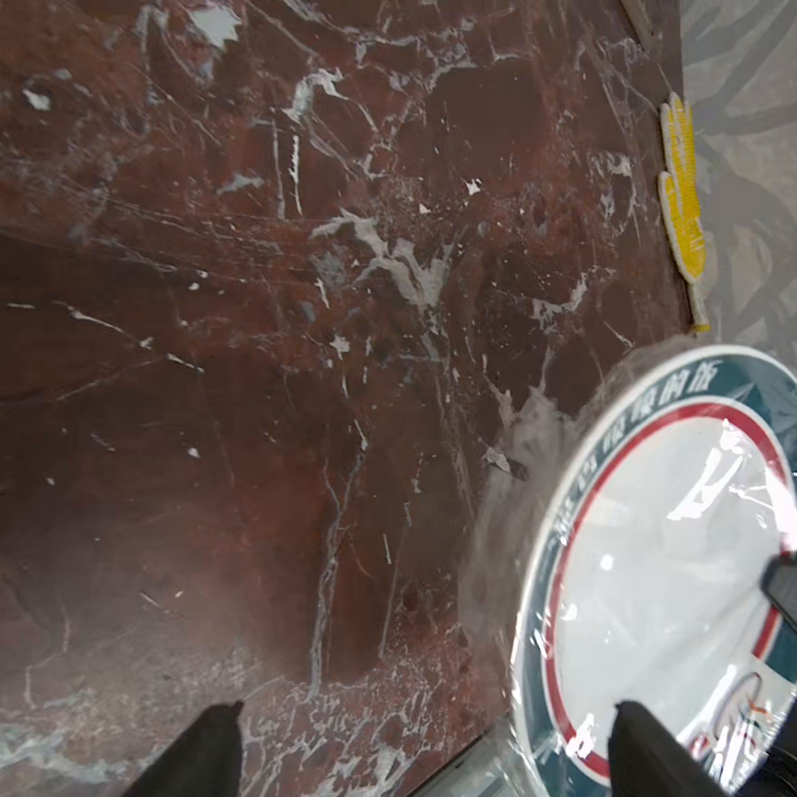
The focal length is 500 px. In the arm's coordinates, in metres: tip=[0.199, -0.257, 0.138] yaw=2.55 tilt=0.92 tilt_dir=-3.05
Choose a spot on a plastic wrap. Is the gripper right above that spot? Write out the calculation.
Plastic wrap: pixel (672, 490)
Going straight down, the gripper lands at: (175, 609)
Error right in the picture ≈ 0.138 m
Error up in the picture ≈ 0.040 m
Picture right, in the arm's axes = (cos(yaw), sin(yaw)) = (cos(2.55), sin(2.55)) = (-0.830, 0.558)
Picture up, in the arm's axes = (-sin(yaw), cos(yaw)) = (-0.558, -0.830)
Move = error right × picture right + error up × picture up = 0.138 × (-0.830, 0.558) + 0.040 × (-0.558, -0.830) = (-0.137, 0.044) m
Target = tip + move = (0.199, -0.257) + (-0.137, 0.044) = (0.062, -0.213) m
Length of the move = √((-0.137)² + 0.044²) = 0.144 m
Lined up (within 0.02 m)? 0.144 ≥ 0.02, so no
